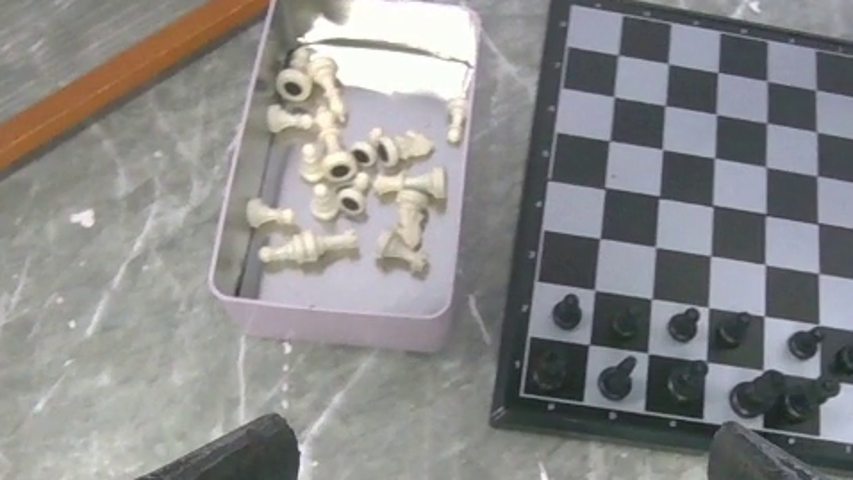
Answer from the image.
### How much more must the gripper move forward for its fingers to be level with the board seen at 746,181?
279 mm.

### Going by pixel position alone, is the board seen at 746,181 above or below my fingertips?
Above.

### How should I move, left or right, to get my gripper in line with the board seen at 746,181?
Right.

